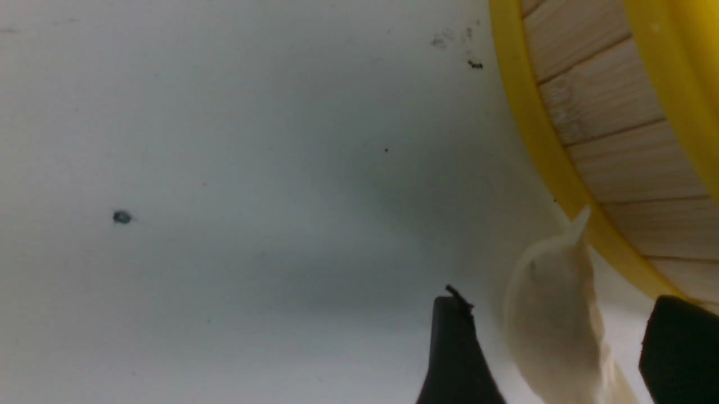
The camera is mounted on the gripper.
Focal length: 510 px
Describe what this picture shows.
A pale, dumpling-like object sits between two dark gripper fingers on a whitish surface with dark specks, next to a round yellow-rimmed item with wood-look slats.
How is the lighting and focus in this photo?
The photo is dim and somewhat blurry.
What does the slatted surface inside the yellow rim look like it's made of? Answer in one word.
Wood
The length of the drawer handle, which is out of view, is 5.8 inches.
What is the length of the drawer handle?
The drawer handle is 5.8 inches long.
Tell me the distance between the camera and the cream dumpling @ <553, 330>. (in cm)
Close to 13.6 centimeters.
